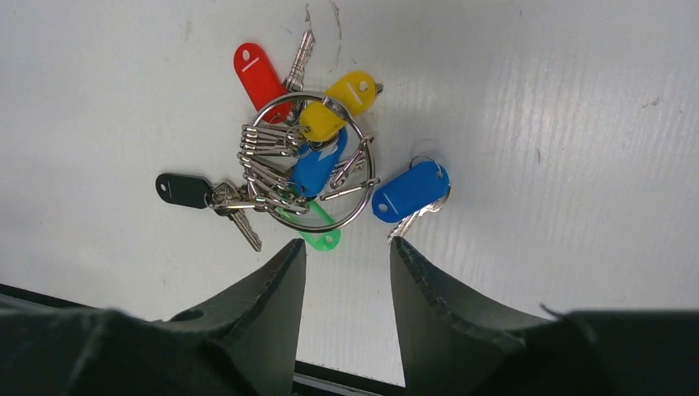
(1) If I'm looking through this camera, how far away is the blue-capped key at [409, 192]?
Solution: About 20 cm
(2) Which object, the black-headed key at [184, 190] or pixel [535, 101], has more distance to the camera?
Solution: The black-headed key at [184, 190]
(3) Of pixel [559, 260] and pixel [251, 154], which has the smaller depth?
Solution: Pixel [559, 260]
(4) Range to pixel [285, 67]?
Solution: About 20 cm
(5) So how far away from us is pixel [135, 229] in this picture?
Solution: About 27 cm
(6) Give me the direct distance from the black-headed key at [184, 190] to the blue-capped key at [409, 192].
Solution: About 15 cm
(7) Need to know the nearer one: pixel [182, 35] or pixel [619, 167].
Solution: Pixel [619, 167]
